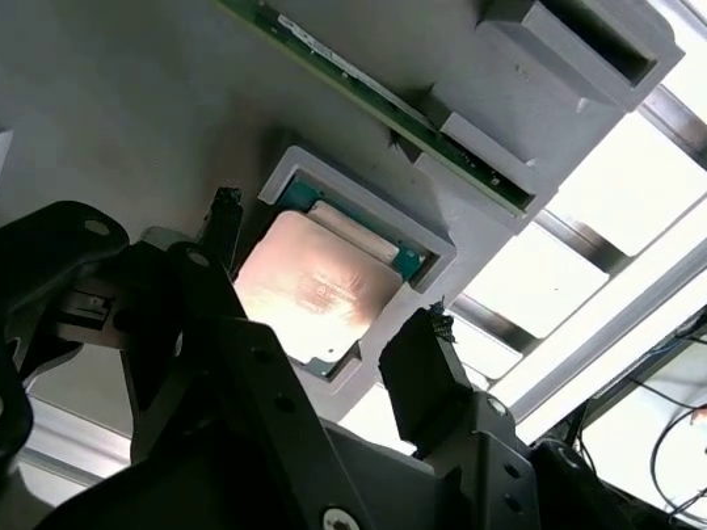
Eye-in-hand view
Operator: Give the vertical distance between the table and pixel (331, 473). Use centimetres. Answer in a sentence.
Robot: Relative to the table, the height of pixel (331, 473) is 10.3 cm.
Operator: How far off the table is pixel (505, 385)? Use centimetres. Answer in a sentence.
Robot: Relative to the table, the height of pixel (505, 385) is 0.0 cm.
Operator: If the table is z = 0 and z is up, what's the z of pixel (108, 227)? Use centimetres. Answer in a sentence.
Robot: Measured up from the table, pixel (108, 227) is at 5.2 cm.
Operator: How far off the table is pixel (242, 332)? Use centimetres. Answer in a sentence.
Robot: Pixel (242, 332) is 7.6 cm above the table.
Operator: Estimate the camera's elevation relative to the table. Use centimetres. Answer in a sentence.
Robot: The camera is 15.0 cm above the table.
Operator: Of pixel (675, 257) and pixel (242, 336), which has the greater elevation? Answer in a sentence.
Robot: The one that's higher is pixel (242, 336).
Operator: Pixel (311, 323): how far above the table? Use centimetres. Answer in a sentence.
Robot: Pixel (311, 323) is 1.8 cm above the table.
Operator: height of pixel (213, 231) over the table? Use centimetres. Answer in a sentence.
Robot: Measured up from the table, pixel (213, 231) is at 2.7 cm.
